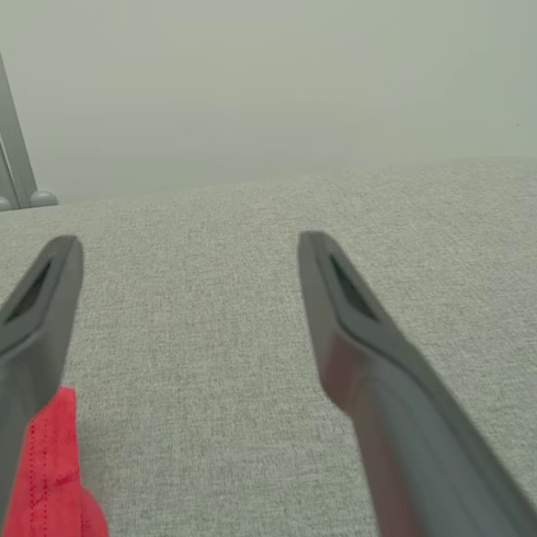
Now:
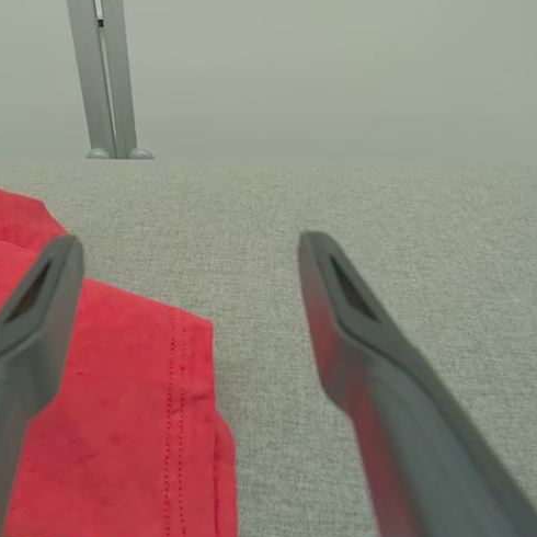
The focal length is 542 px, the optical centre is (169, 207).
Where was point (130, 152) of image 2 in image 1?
[31, 196]
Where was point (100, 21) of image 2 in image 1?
out of view
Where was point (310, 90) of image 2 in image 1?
[201, 112]
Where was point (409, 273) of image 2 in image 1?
[285, 297]
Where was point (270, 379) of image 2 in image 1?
[145, 439]
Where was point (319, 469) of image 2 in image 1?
[194, 534]
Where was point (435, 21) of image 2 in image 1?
[307, 33]
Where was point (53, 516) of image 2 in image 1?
out of view
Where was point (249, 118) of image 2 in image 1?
[146, 147]
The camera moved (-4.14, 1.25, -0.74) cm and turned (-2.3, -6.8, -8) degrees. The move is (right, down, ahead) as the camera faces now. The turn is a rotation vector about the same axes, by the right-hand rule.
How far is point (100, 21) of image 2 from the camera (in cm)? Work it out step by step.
Match in image 1: out of view, so can't triangulate
Depth ≈ 75.0 cm
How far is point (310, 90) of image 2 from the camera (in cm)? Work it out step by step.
Match in image 1: (201, 112)
Lens distortion: small
Without the rotation = (201, 112) rotated by (2.3, 6.8, 8) degrees = (281, 98)
Parallax in x = 281 - 310 = -29 px
Pixels from centre = 281 - 169 = 112 px
Depth = (focal length × move right - pixels from centre × move ahead) / parallax = (542 × (-4.14) - 112 × (-0.74)) / (-29) = (-2243.88 - (-82.88)) / (-29) = -2161 / (-29) = 74.5 cm
